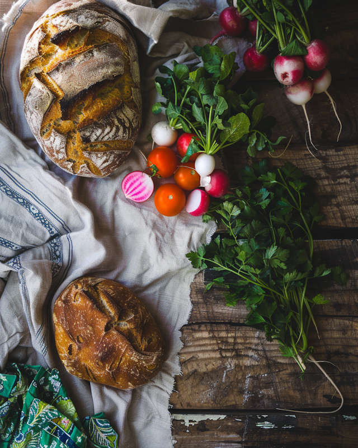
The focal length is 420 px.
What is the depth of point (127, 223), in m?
0.59
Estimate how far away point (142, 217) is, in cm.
58.7
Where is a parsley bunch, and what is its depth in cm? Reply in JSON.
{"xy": [271, 254], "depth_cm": 51.2}
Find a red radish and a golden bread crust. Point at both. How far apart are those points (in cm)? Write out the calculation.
Red radish: pixel (302, 98), depth: about 56.2 cm
Golden bread crust: pixel (107, 334), depth: about 52.8 cm
Gap in the image plane: about 40.1 cm
Depth gap = 56.2 - 52.8 = 3.4 cm
Straight-line distance = sqrt(gap in the image plane^2 + depth gap^2) = sqrt(40.1^2 + 3.4^2) = 40.2 cm
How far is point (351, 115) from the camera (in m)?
0.60
